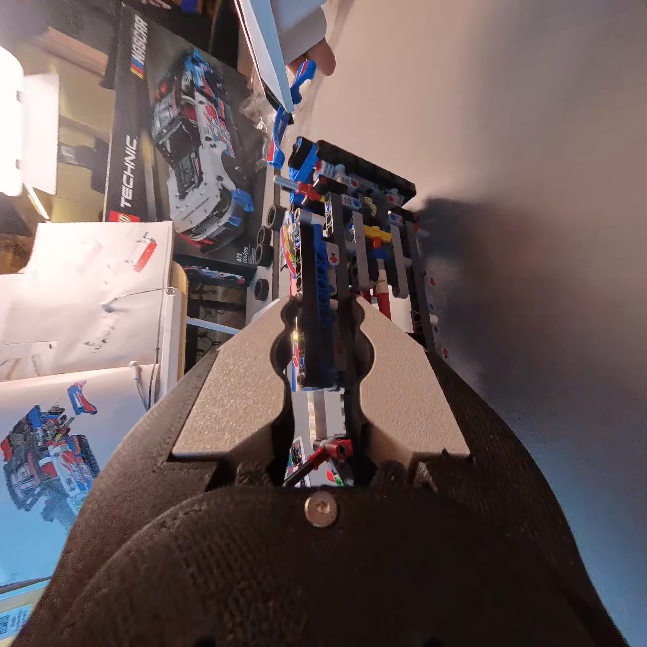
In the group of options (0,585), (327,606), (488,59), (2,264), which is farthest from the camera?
(2,264)

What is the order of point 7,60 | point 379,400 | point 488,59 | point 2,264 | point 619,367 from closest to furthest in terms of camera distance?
point 379,400
point 619,367
point 488,59
point 7,60
point 2,264

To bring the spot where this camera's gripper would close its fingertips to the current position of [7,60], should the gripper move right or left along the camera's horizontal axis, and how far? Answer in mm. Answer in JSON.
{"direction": "left", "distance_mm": 478}

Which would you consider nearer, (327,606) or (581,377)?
(327,606)

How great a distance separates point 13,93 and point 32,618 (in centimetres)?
71.0

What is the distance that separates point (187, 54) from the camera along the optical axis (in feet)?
1.60

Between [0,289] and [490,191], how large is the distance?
0.60 m

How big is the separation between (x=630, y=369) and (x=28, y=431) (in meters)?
0.51

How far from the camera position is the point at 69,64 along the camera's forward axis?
8.175 ft

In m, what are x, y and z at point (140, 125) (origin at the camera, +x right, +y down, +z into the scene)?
(-0.309, -0.332, 0.456)

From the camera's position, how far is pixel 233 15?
71.6 centimetres

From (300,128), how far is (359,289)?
1.391ft

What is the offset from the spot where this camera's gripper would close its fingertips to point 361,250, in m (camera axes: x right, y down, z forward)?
(0.023, -0.029, 0.010)

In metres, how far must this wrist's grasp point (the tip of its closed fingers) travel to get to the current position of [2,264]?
5.13

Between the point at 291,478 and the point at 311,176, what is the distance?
0.18 meters

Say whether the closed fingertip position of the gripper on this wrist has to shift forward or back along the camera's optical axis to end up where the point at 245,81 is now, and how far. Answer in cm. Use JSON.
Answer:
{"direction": "forward", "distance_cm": 39.7}

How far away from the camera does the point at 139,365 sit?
0.35 m

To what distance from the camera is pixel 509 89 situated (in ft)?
0.61

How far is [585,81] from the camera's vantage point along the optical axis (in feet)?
0.50

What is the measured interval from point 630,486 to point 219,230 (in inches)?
23.40

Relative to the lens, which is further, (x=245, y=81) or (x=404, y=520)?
(x=245, y=81)

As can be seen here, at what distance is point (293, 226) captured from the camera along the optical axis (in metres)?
0.16

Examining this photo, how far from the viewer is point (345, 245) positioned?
6.33 inches

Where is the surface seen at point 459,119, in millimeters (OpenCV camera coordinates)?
(108, -161, 214)

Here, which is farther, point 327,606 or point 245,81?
point 245,81

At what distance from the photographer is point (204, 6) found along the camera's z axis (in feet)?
6.71

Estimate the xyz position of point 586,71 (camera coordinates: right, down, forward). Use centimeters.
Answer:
(14.7, -14.1, 15.2)
